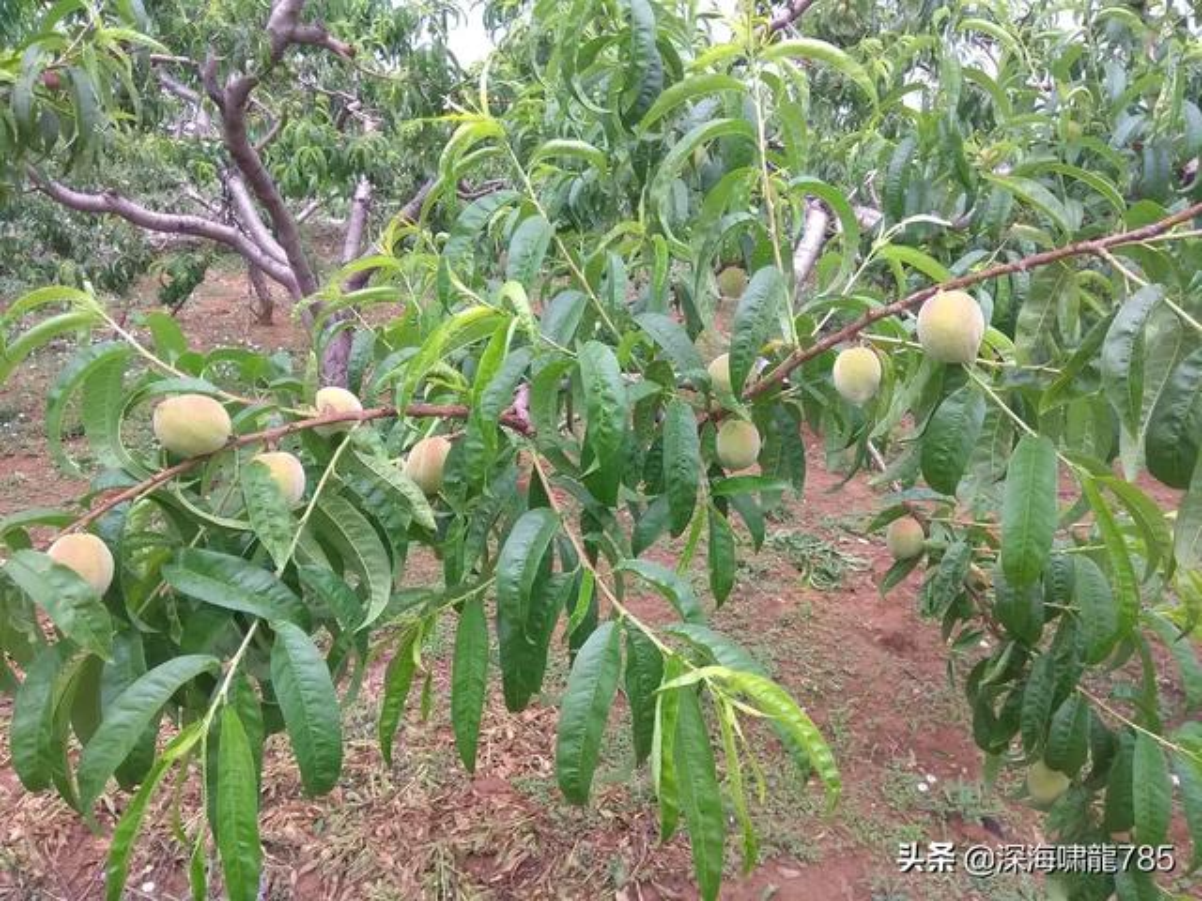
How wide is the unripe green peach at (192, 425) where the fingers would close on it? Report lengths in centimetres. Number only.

4.3

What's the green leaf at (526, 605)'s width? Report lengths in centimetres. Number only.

3.8

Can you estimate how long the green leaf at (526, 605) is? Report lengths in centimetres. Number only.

12.0

